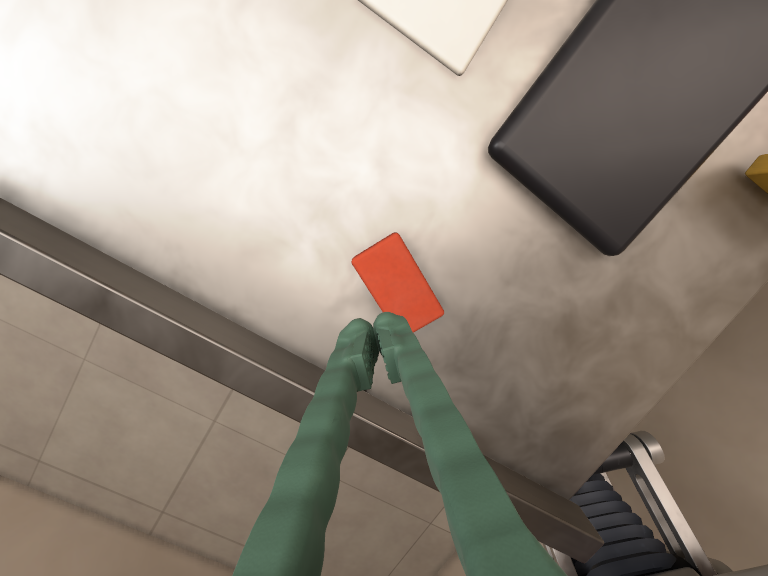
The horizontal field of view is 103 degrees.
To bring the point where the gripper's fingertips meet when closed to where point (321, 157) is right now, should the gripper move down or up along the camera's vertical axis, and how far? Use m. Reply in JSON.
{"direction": "up", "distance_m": 0.141}

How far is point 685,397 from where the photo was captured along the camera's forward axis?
1.001 metres

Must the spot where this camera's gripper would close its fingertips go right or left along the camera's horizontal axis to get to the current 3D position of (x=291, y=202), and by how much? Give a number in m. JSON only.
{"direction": "left", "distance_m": 0.078}

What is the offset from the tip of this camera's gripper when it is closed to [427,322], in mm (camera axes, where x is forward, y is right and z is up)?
(114, 45, -4)

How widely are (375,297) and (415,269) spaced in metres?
0.044

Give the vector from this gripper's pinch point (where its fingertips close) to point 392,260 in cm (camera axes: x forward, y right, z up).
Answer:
(9.9, 1.2, 5.2)

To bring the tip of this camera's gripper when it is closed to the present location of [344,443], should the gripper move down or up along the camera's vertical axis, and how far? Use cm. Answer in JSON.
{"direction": "down", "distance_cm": 2.3}

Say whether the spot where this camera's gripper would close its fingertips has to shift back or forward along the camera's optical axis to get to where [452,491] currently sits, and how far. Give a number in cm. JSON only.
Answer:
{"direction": "back", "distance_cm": 10.8}

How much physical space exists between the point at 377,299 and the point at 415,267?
0.045 meters

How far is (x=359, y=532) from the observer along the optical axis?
1442mm

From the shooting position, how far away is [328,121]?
25.9cm

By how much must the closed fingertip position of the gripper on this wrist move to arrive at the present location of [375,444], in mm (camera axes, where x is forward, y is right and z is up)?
(112, -3, -117)

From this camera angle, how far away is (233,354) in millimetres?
257

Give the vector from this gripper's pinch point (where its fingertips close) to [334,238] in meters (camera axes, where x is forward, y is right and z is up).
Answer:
(0.111, -0.041, 0.074)

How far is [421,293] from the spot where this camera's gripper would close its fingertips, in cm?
11.6

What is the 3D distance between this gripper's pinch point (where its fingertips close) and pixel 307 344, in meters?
0.155

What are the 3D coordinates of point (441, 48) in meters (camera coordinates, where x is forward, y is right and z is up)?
(0.244, 0.046, 0.192)

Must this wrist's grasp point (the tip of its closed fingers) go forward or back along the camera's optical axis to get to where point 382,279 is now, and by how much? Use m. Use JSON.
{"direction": "forward", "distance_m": 0.103}

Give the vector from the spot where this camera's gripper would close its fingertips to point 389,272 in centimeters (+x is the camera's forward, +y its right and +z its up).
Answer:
(10.2, 0.9, 4.2)

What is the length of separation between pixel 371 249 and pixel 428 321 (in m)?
0.085
